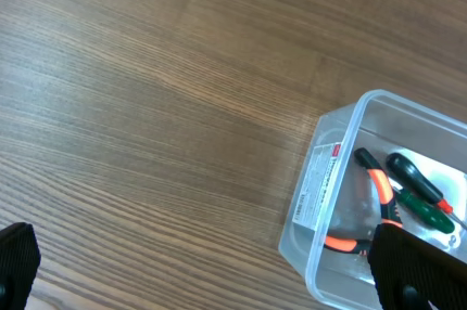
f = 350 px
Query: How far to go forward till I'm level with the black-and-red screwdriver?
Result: Approx. 24.4 centimetres.
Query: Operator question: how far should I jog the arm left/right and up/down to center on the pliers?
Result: 15.7 centimetres right, 21.3 centimetres down.
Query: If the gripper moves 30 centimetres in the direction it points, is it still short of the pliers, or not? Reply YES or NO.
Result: NO.
